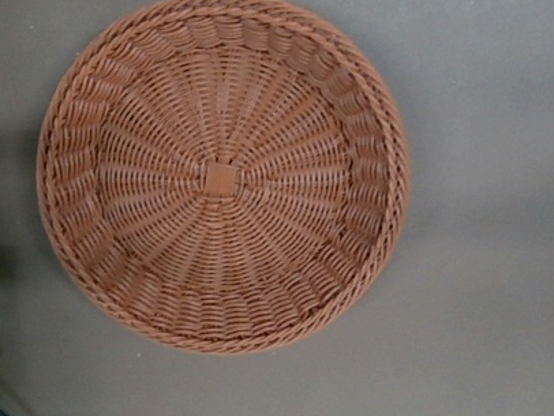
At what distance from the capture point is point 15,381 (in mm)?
514

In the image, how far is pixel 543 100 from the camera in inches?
18.41

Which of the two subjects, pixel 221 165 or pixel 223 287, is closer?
pixel 221 165

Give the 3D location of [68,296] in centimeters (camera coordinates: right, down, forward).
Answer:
(-20.0, 8.5, 49.0)

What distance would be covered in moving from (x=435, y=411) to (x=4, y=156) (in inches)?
19.20

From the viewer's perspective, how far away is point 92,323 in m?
0.500

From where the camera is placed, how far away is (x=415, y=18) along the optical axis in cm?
44.0

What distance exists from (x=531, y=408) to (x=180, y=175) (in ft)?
1.397

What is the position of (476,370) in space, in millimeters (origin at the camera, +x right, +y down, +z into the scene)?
(196, 161, 543)

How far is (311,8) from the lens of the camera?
1.415ft

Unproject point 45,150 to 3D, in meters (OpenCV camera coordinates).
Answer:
(-0.180, -0.045, 0.396)

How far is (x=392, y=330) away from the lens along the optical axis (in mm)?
523

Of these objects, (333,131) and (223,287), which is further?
(223,287)

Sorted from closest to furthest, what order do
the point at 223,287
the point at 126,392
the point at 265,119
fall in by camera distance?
1. the point at 265,119
2. the point at 223,287
3. the point at 126,392

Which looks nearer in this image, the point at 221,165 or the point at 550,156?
the point at 221,165

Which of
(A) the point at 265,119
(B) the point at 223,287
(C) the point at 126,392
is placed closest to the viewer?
(A) the point at 265,119

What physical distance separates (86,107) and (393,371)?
0.383 m

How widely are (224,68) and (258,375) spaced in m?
0.300

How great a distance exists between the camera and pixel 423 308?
1.700ft

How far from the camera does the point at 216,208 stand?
1.502 feet

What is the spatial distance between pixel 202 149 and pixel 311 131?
9.2cm

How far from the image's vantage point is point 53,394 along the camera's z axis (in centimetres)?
52.1

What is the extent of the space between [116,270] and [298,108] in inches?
8.24
